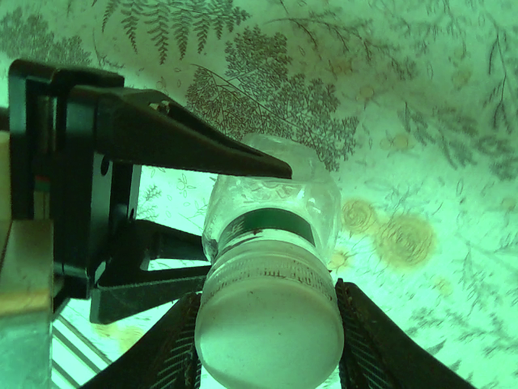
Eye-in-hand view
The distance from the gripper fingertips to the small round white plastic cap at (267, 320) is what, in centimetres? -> ~1.9 centimetres
